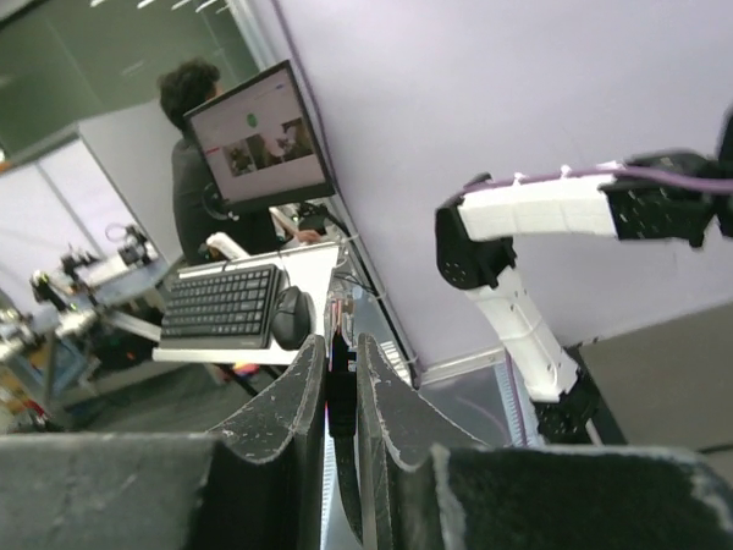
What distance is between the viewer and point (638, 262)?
93.0 cm

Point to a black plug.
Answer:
(342,386)

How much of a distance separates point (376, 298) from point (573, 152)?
0.452 meters

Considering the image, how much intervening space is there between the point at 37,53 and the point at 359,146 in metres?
3.626

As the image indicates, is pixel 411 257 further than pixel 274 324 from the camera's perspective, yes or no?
Yes

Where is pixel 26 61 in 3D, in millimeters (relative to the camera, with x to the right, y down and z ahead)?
(-2427, -1521, 3327)

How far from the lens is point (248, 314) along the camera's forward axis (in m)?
0.793

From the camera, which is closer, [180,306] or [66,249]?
[180,306]

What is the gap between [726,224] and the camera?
38.5cm

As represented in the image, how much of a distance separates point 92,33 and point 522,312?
3770mm

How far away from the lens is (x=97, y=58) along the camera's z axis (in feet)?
10.861

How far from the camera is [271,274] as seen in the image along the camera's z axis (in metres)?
0.792

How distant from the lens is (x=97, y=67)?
10.950ft

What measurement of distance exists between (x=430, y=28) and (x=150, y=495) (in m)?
0.843

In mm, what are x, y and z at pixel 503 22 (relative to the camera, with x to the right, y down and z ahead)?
(217, -398, 754)

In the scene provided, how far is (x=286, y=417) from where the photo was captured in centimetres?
8.6

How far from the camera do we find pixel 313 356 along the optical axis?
12.1 cm
